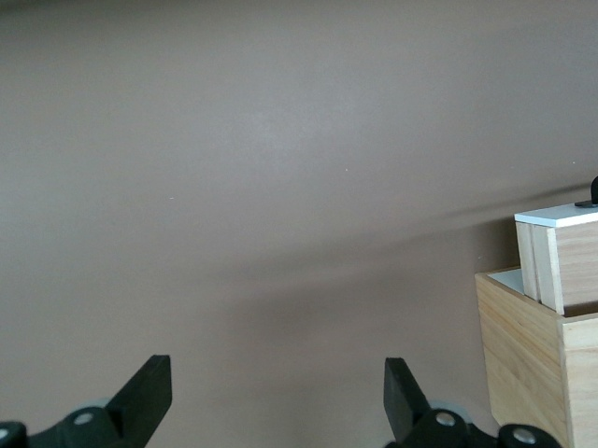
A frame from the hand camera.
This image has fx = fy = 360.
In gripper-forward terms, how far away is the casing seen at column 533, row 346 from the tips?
About 274mm

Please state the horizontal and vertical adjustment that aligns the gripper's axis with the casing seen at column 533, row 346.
297mm right; 110mm down

